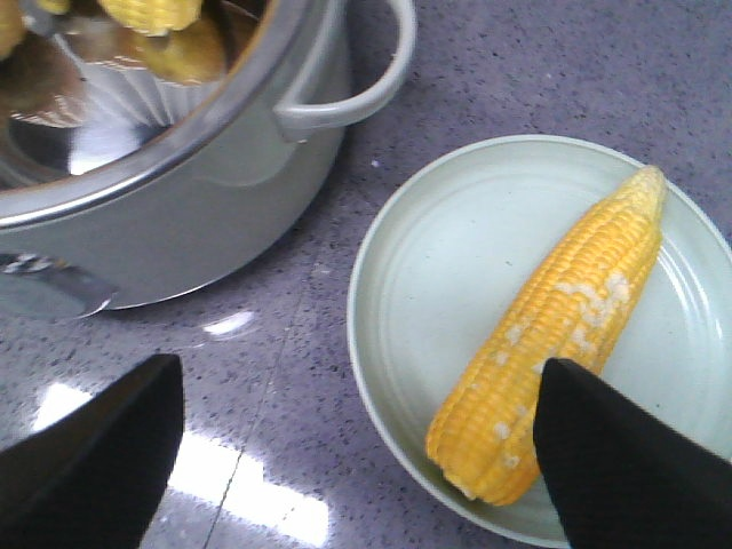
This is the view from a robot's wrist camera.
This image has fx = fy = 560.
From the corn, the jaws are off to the left as seen in the photo.
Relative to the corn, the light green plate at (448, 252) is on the left in the image.
